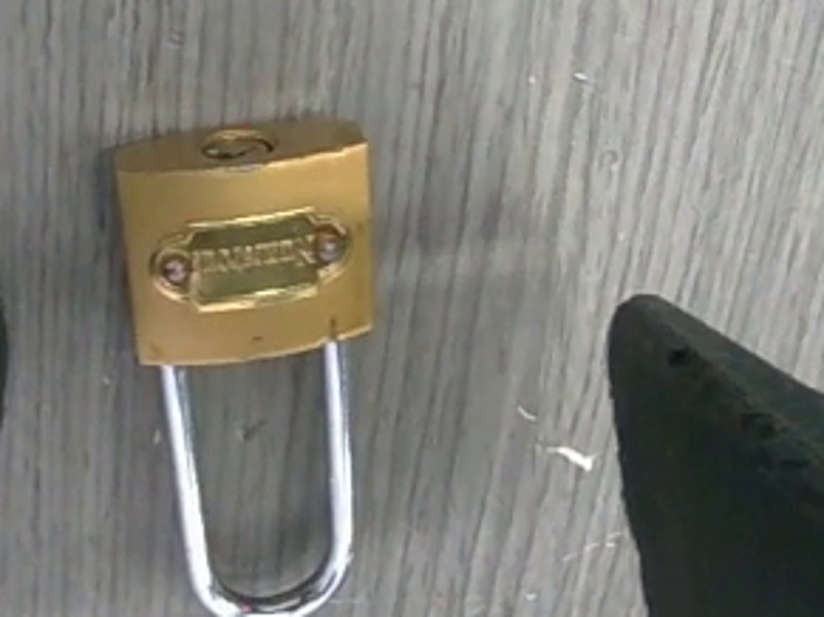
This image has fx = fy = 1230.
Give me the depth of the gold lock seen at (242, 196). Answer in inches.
5.6 inches, roughly.
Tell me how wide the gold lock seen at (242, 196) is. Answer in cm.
It's about 3.0 centimetres across.
